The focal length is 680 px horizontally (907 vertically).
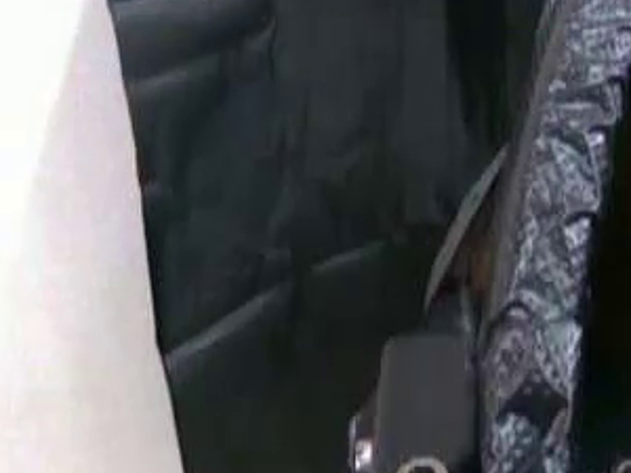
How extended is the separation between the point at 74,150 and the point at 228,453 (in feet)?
0.47

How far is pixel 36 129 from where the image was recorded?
379mm

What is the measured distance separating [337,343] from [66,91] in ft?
0.56

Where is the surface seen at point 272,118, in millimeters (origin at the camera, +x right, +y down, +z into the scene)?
(-20, -44, 362)

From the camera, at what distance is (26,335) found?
15.69 inches

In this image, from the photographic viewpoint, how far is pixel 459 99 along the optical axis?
1.317 feet

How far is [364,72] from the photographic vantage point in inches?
15.13

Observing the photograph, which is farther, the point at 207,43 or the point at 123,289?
the point at 123,289

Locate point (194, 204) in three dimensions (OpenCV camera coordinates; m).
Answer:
(-0.055, -0.010, 0.337)

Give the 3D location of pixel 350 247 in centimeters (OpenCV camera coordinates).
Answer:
(2.1, 0.5, 38.7)

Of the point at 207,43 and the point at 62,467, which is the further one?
the point at 62,467

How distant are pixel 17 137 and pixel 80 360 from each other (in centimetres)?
9.6

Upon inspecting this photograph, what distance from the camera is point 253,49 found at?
0.35 meters

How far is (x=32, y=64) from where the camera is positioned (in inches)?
14.66

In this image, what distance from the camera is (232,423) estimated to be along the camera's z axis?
364 mm

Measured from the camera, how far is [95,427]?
0.42 m

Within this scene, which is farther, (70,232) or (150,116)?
(70,232)

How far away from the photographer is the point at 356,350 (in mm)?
402

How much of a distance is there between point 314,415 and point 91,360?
0.13 meters

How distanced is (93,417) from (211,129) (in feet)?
0.53

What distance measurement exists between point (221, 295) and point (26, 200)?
0.11m
